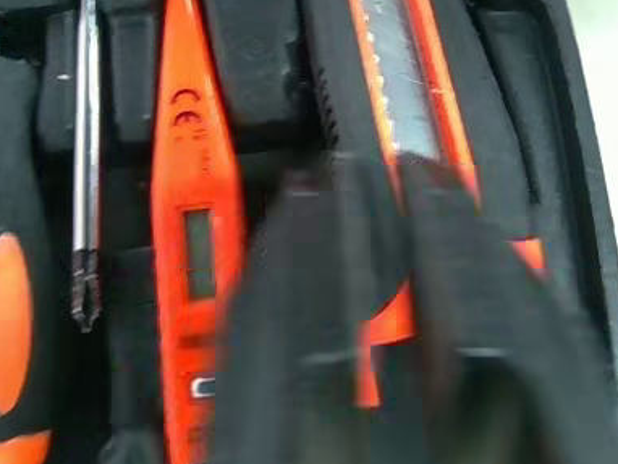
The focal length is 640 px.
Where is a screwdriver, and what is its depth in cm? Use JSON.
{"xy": [194, 194], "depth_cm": 12.4}
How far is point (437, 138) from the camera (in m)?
0.122
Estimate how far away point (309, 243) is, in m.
0.078
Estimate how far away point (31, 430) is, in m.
0.111
